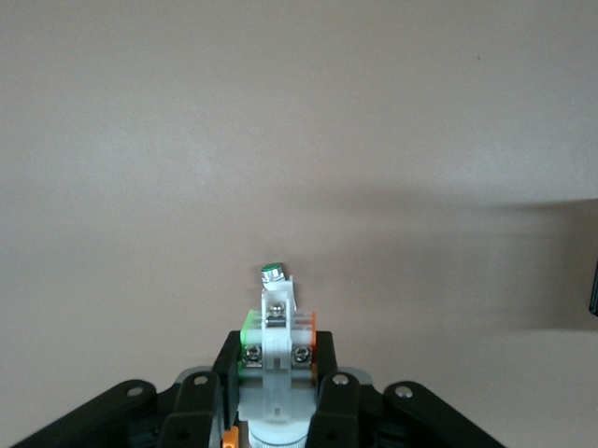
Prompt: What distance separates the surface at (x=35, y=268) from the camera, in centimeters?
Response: approximately 46.7 cm

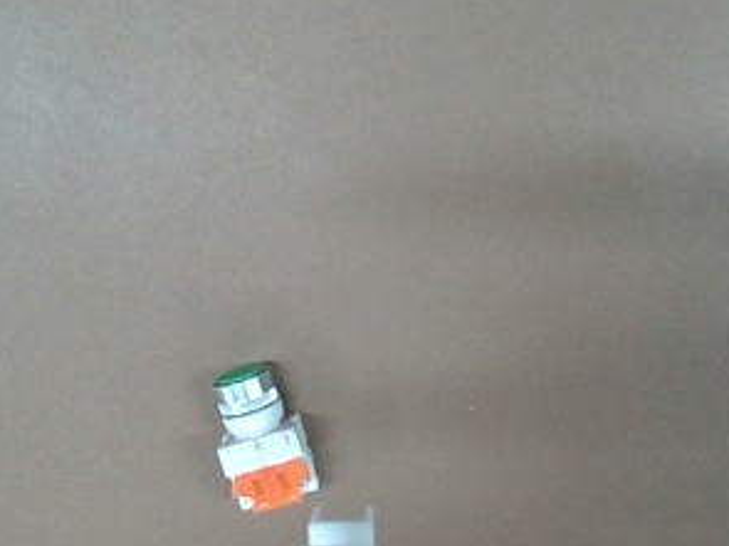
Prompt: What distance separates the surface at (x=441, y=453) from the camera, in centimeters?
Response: approximately 45.4 cm

